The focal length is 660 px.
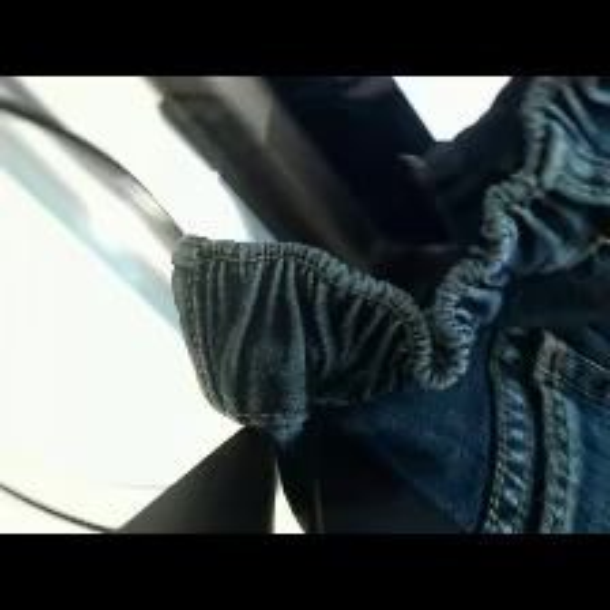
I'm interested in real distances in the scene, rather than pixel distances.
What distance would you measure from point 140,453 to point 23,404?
0.191ft

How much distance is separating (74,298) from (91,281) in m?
0.012

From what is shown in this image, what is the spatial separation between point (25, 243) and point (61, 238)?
0.015 m

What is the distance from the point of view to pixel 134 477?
322mm

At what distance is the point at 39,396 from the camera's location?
298 mm

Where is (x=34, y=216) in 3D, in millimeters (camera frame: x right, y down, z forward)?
(-96, -38, 250)

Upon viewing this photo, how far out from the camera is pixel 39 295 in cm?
26.9

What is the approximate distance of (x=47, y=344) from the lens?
11.11 inches

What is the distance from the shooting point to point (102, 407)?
0.981 ft

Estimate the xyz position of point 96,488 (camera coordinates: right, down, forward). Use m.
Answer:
(-0.094, 0.087, 0.327)

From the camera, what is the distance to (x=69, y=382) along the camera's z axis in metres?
0.293

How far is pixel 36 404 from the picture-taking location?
0.300 m

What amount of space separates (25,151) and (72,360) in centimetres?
9.4

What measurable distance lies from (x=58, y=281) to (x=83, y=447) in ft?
0.298

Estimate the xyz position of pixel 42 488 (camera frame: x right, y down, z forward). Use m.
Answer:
(-0.122, 0.087, 0.328)

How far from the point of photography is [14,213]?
0.250m

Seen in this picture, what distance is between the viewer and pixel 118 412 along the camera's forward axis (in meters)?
0.300
